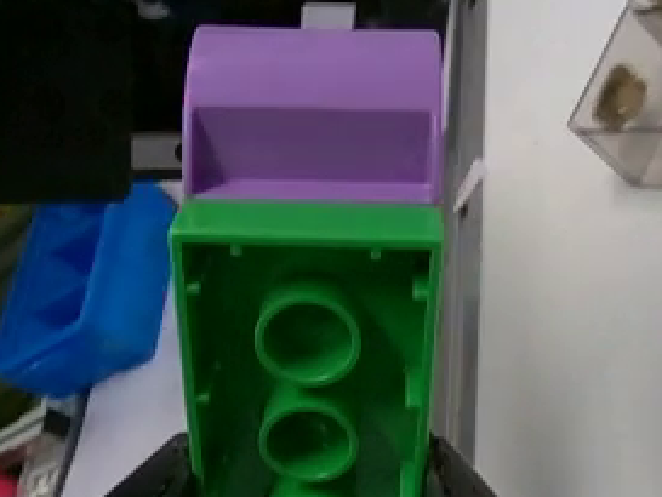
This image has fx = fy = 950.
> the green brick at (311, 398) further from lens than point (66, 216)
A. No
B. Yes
A
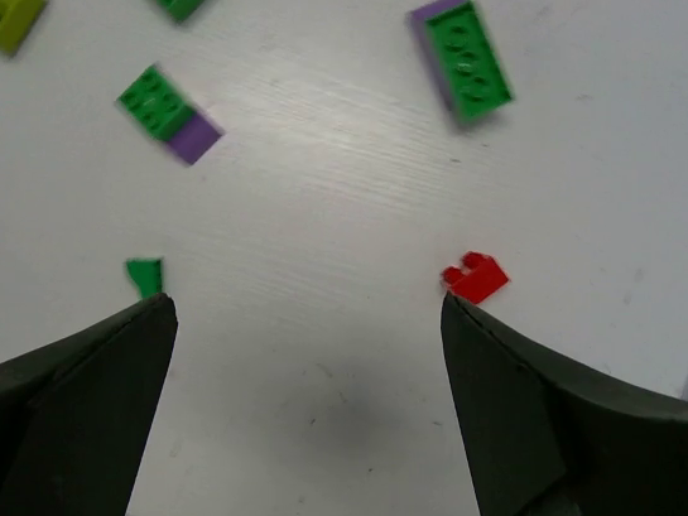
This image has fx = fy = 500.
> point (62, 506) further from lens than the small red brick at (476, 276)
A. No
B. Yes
A
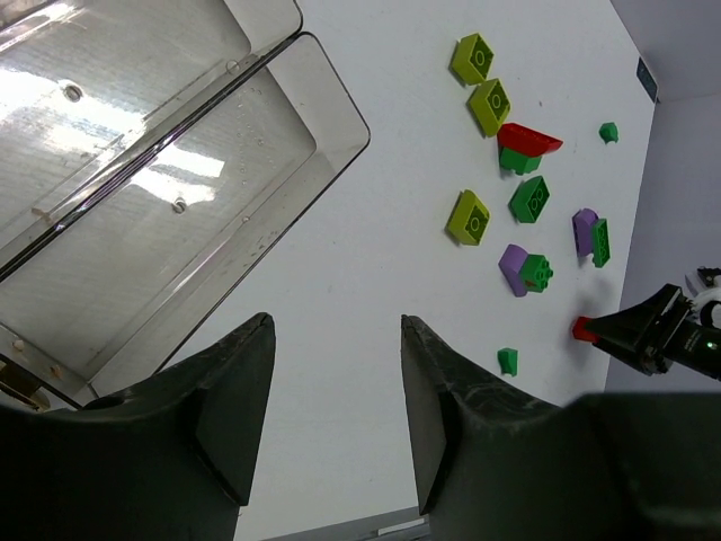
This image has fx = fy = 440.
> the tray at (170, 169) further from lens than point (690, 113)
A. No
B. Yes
A
